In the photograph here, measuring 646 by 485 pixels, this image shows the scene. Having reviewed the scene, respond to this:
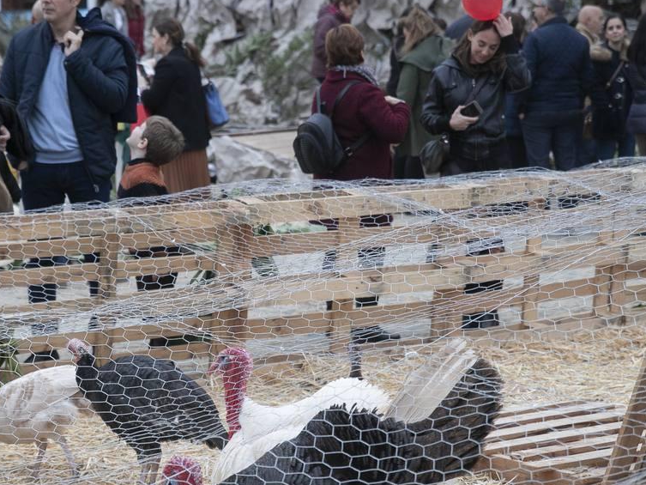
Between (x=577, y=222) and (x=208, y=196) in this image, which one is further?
(x=208, y=196)

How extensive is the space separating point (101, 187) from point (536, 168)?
1.75 meters

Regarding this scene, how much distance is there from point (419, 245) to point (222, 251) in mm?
675

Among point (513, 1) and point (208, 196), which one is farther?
point (513, 1)

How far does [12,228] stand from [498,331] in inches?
68.1

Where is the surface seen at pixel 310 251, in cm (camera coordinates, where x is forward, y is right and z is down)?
(396, -5, 3)

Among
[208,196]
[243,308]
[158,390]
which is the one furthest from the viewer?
[208,196]

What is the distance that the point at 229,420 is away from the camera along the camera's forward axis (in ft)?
9.25

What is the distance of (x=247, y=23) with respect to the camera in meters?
14.5

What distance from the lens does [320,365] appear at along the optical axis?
12.6 feet

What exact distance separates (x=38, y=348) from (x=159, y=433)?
901 mm

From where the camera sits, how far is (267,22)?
1421 centimetres

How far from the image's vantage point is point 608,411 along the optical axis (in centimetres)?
359

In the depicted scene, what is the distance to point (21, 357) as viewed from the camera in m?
3.62

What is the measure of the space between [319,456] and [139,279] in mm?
1677

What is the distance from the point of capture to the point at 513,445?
3315 millimetres

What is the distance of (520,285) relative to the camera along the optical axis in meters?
3.45

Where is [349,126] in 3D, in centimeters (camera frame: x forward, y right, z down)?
(462, 11, -48)

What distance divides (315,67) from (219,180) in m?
1.82

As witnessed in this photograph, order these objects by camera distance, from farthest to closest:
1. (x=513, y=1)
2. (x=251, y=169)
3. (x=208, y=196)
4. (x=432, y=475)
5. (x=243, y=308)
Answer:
(x=513, y=1) > (x=251, y=169) > (x=208, y=196) > (x=243, y=308) > (x=432, y=475)

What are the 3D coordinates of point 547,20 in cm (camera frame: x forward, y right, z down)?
(610, 121, -119)

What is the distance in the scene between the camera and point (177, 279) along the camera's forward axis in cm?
401
